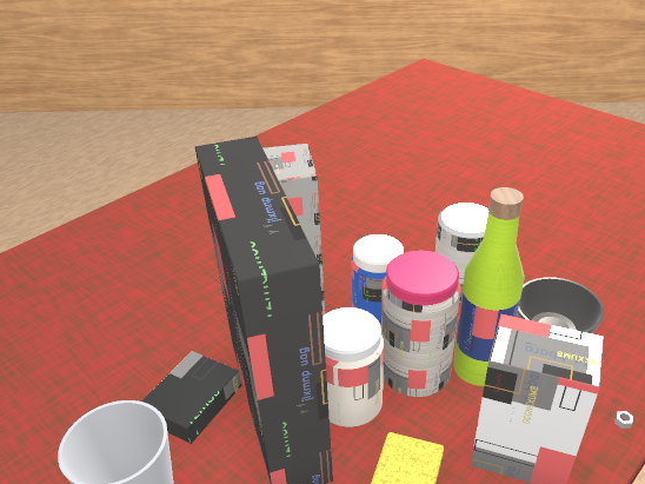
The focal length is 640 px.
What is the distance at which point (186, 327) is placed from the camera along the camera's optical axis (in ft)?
2.623

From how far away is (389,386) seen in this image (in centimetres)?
70.5

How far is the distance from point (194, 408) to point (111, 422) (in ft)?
0.347

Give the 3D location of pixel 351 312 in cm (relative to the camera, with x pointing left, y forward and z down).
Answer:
(-2.9, 63.9, 7.2)

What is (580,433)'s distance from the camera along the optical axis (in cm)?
53.4

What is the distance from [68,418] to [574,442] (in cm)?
51.9

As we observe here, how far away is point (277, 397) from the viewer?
51.8 centimetres

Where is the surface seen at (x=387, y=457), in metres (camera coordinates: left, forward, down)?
(-0.063, 0.601, 0.208)

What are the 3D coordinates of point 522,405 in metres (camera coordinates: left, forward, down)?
(-0.175, 0.542, 0.143)

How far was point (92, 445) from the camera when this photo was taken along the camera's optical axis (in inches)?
22.36

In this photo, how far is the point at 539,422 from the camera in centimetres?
54.5

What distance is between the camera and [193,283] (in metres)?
0.870

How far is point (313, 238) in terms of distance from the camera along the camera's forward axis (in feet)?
2.344

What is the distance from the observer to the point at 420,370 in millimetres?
659

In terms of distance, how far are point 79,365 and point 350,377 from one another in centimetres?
34.4
